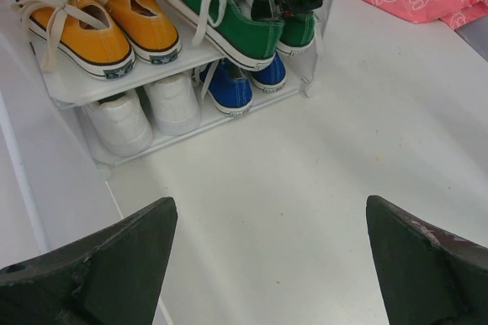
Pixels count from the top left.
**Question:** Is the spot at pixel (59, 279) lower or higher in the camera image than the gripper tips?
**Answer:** Lower

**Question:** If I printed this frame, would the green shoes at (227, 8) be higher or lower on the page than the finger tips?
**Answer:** Higher

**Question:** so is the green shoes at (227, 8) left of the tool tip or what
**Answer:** Yes

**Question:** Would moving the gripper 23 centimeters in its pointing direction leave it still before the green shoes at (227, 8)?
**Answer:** Yes

